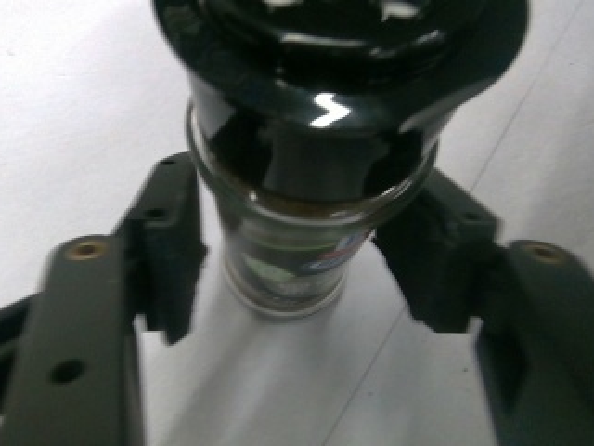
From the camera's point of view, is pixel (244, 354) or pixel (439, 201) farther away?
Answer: pixel (244, 354)
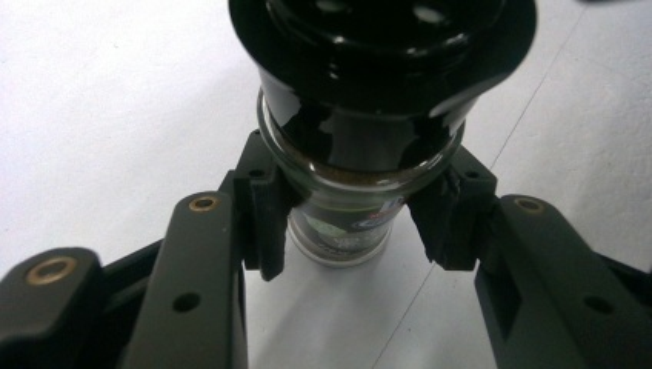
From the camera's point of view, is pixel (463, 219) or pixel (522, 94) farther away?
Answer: pixel (522, 94)
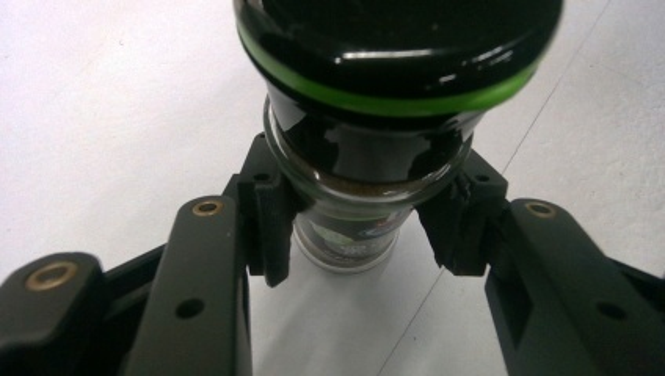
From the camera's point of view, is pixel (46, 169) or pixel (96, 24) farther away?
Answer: pixel (96, 24)
